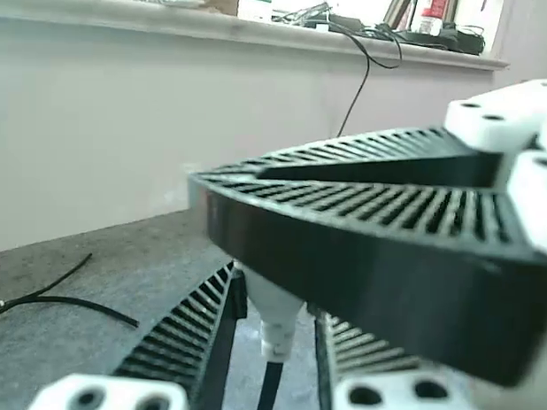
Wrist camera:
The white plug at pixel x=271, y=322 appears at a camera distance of 5.0 inches.
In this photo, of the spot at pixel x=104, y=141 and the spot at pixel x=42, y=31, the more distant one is the spot at pixel x=104, y=141.
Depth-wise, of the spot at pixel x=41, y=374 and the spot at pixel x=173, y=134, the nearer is the spot at pixel x=41, y=374.
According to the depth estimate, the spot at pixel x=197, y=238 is 20.0 inches from the camera.
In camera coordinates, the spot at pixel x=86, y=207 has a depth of 19.2 inches.
